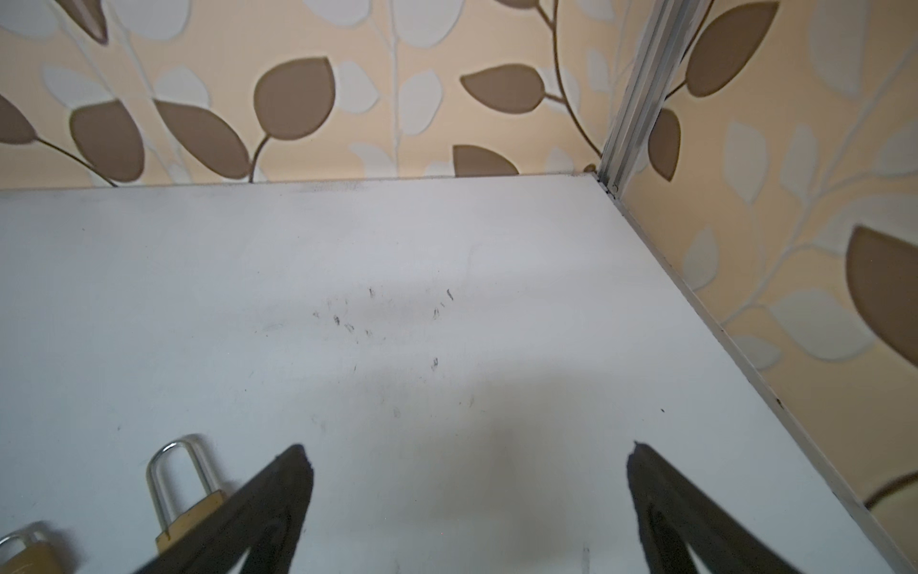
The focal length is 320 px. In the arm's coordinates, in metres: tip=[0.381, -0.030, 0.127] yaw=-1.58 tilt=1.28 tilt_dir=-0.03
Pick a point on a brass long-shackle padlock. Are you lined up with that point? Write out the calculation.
Brass long-shackle padlock: pixel (180, 496)
Spot straight below the gripper: (453, 544)
Offset right in the picture ≈ -0.155 m
Offset up in the picture ≈ 0.021 m
Picture right, in the arm's axes = (cos(yaw), sin(yaw)) = (cos(-1.58), sin(-1.58)) = (-0.009, -1.000)
Picture up, in the arm's axes = (-sin(yaw), cos(yaw)) = (1.000, -0.009)
Move = offset right × picture right + offset up × picture up = -0.155 × (-0.009, -1.000) + 0.021 × (1.000, -0.009) = (0.022, 0.155) m
Goal = tip + move = (0.381, -0.030) + (0.022, 0.155) = (0.403, 0.125) m
Distance to move = √(0.022² + 0.155²) = 0.157 m
Lined up (within 0.02 m)? 0.157 ≥ 0.02, so no
